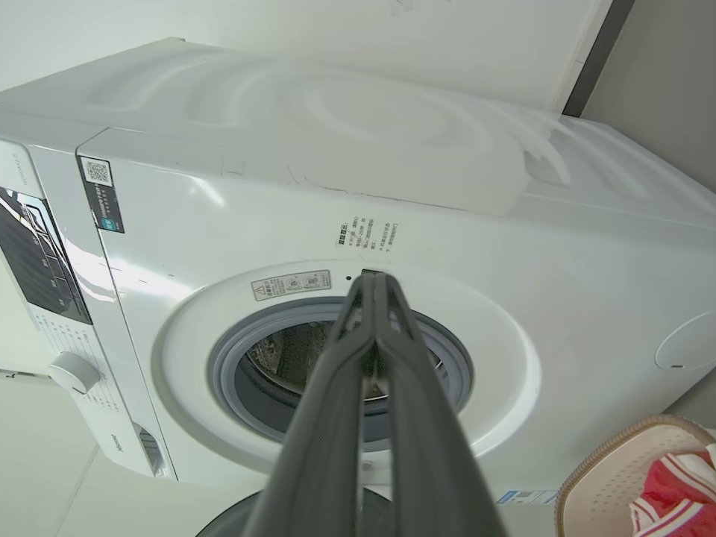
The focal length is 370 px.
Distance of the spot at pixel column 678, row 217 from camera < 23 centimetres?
No

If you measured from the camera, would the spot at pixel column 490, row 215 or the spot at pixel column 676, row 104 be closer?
The spot at pixel column 490, row 215

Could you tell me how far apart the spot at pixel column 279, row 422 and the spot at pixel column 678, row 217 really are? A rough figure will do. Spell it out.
Fifty-eight centimetres

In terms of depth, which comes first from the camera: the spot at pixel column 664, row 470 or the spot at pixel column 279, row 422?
The spot at pixel column 664, row 470

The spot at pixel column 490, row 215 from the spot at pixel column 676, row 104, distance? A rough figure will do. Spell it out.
Fifty-two centimetres

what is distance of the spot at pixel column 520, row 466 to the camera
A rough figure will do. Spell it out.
Fifty-eight centimetres

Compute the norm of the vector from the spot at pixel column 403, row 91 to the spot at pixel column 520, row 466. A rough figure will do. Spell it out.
Sixty-five centimetres

